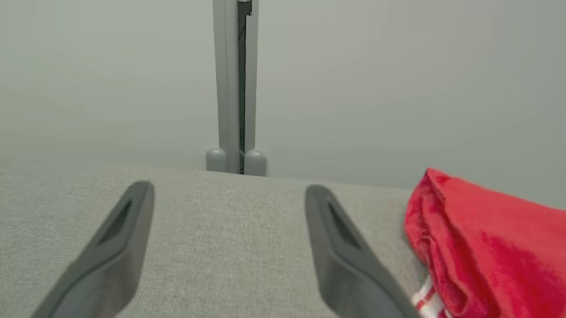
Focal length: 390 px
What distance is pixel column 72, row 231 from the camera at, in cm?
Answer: 27.9 centimetres
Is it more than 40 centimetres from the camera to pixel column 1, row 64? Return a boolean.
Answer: true
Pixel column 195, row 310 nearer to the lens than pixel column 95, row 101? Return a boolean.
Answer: true
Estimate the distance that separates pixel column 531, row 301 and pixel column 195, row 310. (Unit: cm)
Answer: 18.9 centimetres
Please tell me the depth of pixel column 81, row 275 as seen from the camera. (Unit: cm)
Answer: 6.9 centimetres
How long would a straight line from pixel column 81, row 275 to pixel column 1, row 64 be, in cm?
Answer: 74.9 centimetres
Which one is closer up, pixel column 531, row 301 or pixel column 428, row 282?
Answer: pixel column 531, row 301
